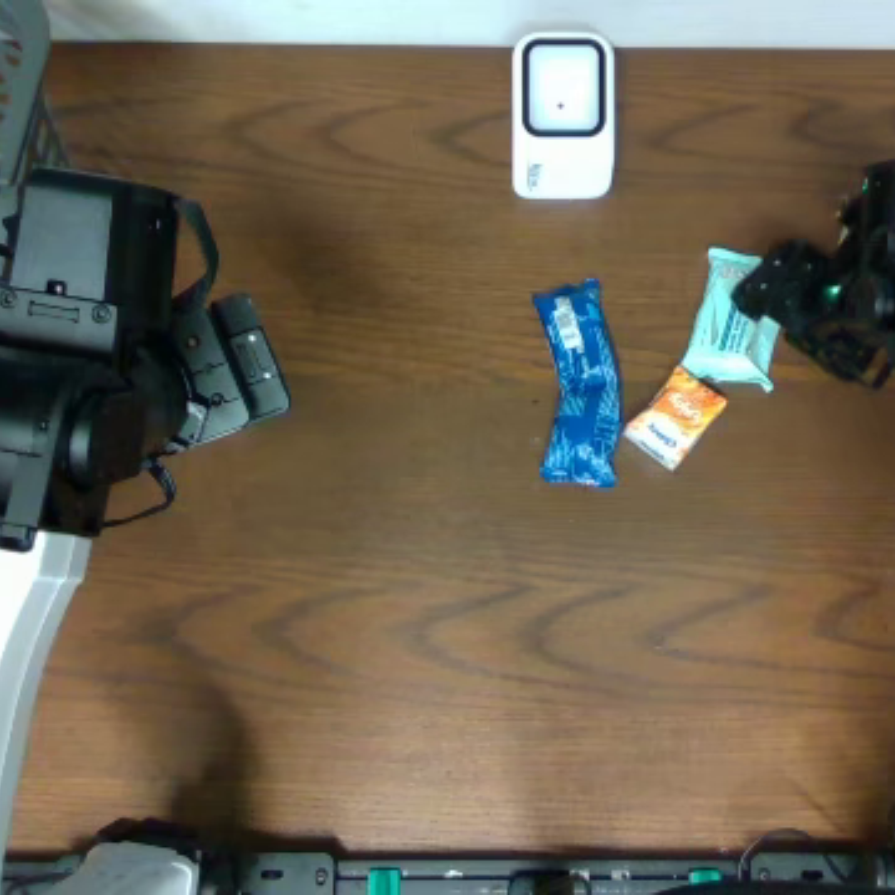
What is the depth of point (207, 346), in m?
0.574
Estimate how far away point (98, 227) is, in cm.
44.3
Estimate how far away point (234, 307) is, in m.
0.599
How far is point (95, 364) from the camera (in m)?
0.414
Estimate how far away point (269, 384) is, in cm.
59.8
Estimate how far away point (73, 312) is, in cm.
44.7
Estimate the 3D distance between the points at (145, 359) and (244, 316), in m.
0.089
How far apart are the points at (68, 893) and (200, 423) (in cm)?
25.0
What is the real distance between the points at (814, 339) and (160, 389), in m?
0.545
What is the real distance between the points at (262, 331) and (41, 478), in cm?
22.6
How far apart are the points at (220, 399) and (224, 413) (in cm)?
0.8
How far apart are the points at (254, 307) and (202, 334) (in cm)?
3.8
